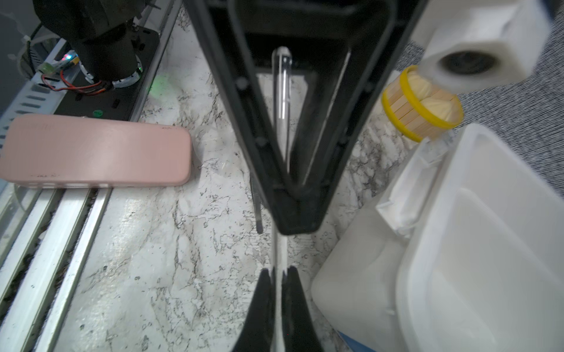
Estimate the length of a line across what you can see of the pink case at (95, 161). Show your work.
Physical size ≈ 7.0 cm
Edges: (94, 186), (97, 119)
Size in pixels = sqrt((97 - 94)^2 + (186 - 119)^2) = 67 px
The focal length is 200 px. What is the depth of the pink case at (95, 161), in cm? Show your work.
Distance = focal length * physical size / size in pixels = 200 * 7.0 / 67 = 20.9 cm
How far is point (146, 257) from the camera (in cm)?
21.5
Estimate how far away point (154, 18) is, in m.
0.356
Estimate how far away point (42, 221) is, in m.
0.203
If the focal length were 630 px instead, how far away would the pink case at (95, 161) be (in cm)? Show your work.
Distance = focal length * physical size / size in pixels = 630 * 7.0 / 67 = 65.8 cm
